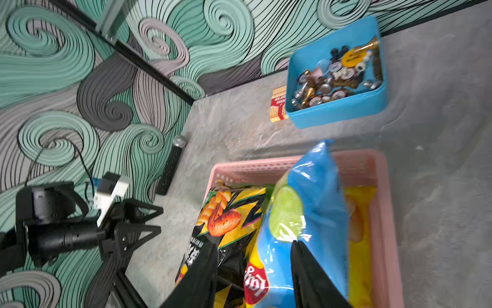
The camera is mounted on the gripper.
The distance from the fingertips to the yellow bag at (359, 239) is 0.197 meters.
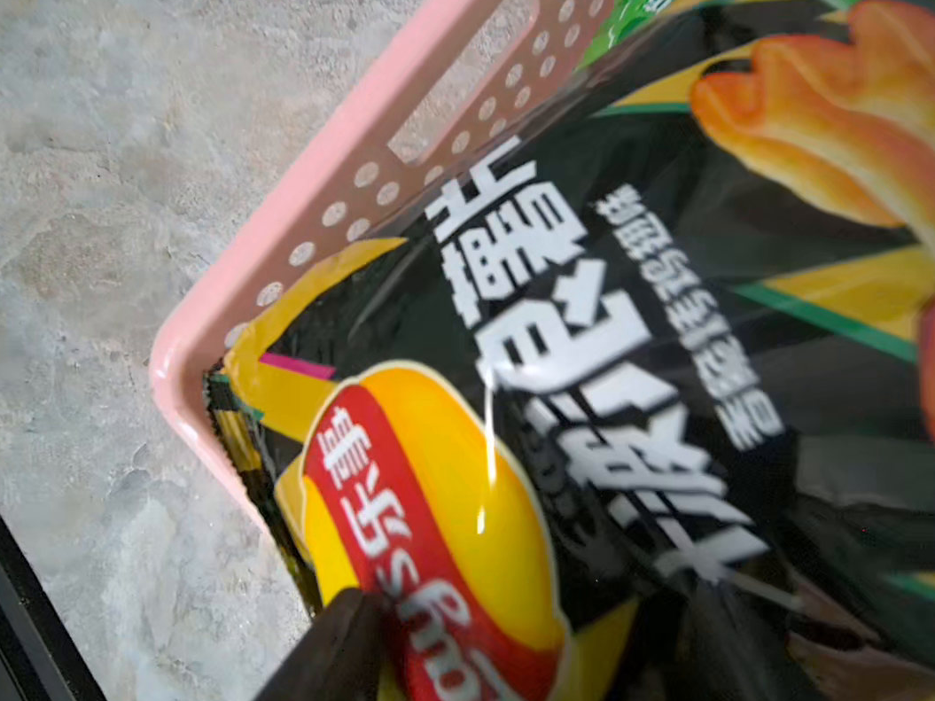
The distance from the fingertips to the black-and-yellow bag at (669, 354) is 0.047 meters.
